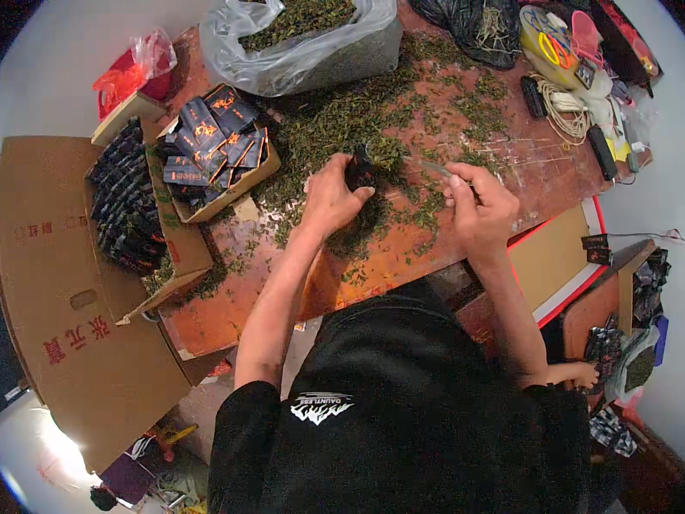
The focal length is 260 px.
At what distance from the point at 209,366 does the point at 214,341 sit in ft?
0.305

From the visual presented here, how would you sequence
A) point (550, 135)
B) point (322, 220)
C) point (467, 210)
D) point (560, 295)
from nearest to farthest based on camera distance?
point (467, 210)
point (322, 220)
point (550, 135)
point (560, 295)

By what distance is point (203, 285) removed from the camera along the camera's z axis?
0.520m

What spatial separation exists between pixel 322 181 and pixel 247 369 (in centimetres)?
29.0

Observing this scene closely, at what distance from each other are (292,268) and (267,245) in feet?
0.602

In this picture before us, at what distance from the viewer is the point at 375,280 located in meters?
0.503

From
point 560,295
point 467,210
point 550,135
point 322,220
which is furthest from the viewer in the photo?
point 560,295

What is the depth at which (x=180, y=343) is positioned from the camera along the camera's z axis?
1.806ft

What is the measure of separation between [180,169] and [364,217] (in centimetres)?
36.4

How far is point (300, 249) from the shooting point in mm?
351

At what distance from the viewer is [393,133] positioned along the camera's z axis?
1.508 ft

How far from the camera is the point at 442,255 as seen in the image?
48.6cm

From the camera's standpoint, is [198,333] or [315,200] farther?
[198,333]

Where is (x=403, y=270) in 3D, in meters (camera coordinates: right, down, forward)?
(0.117, 0.026, 0.497)

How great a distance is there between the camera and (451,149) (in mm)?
460

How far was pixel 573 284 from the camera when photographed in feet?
2.193

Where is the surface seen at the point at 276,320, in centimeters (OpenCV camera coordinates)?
(-9.0, 8.5, 34.2)

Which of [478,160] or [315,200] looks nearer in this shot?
[315,200]

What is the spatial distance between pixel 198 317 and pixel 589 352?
119.8cm

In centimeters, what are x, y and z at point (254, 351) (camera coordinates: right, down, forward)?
(-12.3, 13.0, 33.2)

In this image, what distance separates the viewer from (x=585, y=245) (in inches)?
26.37

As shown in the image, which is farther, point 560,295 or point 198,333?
point 560,295

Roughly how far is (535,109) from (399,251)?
491mm
